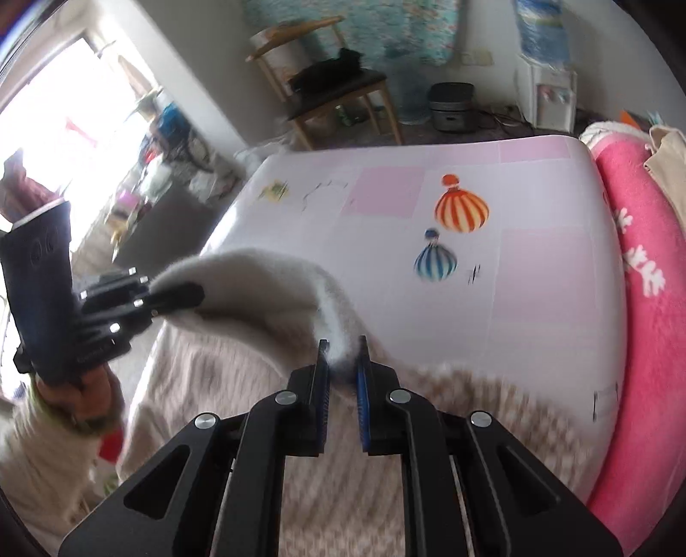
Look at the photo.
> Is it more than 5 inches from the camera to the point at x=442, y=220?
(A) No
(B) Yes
(B) Yes
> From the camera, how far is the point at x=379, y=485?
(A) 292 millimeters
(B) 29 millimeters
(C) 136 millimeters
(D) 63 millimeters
(C) 136 millimeters
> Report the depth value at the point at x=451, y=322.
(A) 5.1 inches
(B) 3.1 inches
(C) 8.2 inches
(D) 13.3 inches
(C) 8.2 inches
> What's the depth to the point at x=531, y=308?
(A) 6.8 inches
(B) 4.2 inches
(A) 6.8 inches
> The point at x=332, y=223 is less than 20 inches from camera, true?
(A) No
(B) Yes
(B) Yes
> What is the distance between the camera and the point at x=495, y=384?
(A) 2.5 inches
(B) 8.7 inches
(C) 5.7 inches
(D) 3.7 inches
(C) 5.7 inches
